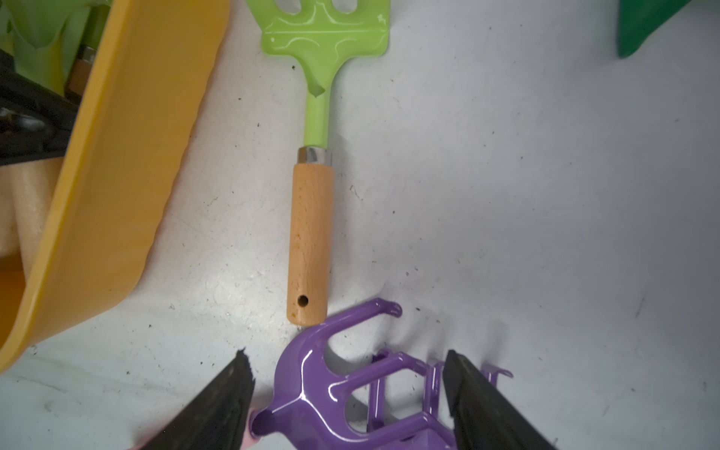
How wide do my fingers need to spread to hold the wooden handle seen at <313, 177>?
0.8 inches.
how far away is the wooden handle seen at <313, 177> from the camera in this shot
5.1 inches.
